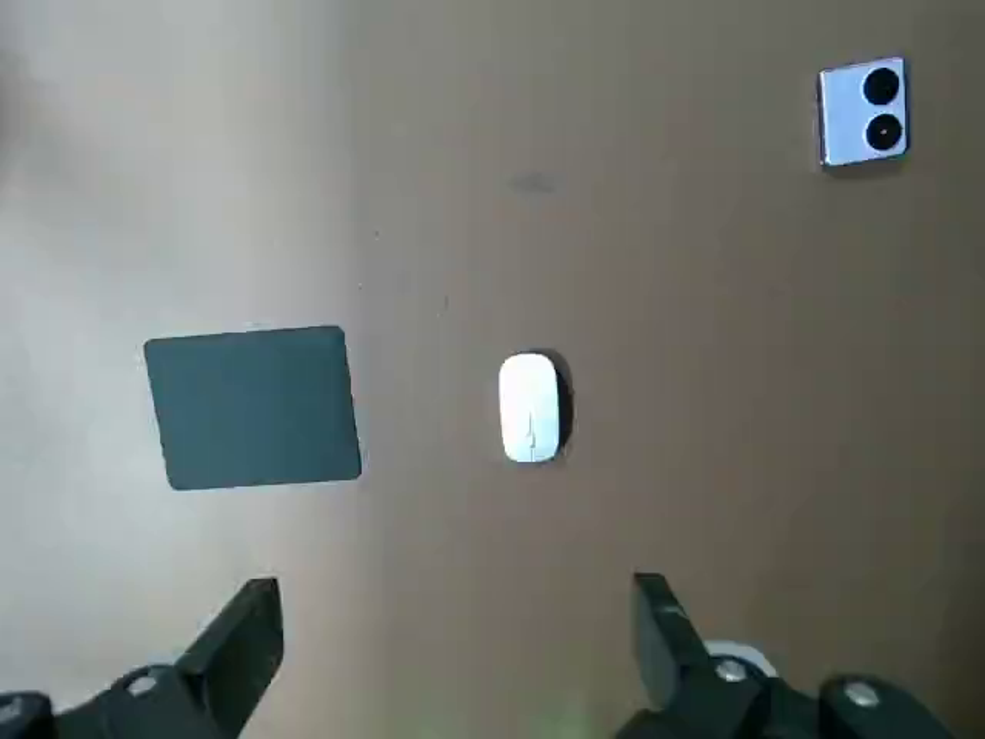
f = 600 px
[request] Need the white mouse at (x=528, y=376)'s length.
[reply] 11.1 centimeters
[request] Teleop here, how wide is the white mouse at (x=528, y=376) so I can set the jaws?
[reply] 5.8 centimeters
